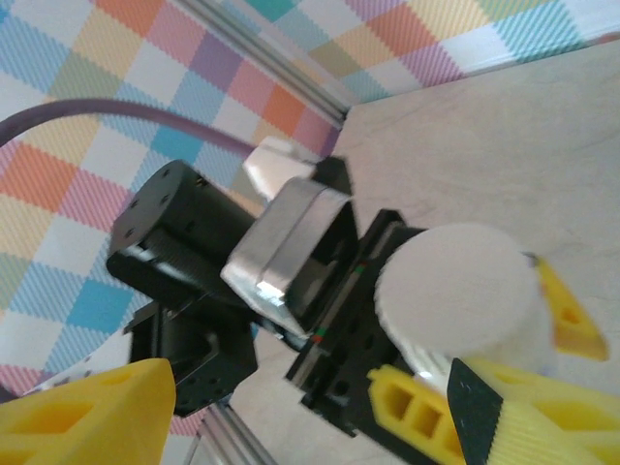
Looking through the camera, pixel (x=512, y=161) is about 503 mm away.
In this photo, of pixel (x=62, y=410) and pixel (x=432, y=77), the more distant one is pixel (x=432, y=77).
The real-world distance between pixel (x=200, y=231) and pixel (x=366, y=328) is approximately 92 mm.
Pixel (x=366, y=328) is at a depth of 154 mm.
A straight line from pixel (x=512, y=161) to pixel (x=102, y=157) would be 657 mm long.
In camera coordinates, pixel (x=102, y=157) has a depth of 668 mm.
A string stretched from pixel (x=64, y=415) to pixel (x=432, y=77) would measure 737 mm.
